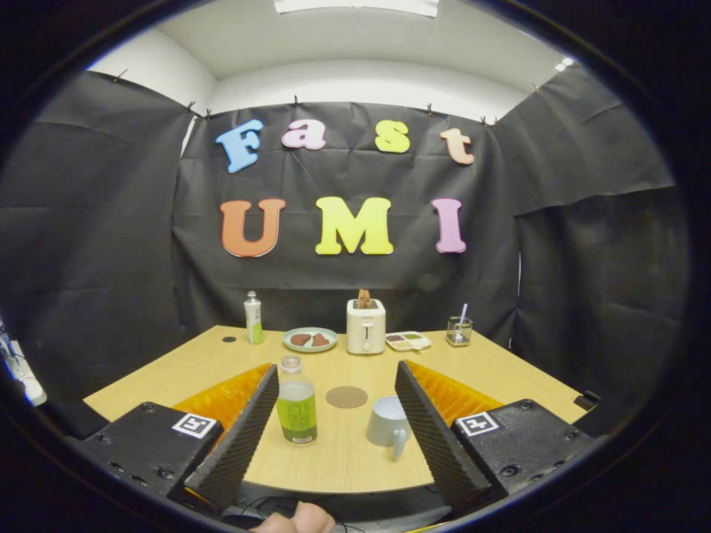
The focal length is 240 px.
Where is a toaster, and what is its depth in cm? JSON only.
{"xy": [364, 319], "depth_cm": 73.6}
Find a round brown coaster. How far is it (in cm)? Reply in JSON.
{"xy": [344, 397], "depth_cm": 47.8}
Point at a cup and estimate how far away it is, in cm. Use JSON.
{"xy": [389, 430], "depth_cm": 29.6}
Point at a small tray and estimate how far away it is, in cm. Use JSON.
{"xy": [406, 341], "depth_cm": 81.9}
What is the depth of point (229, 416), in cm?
8.0
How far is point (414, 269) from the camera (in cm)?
107.5
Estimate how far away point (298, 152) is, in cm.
106.2
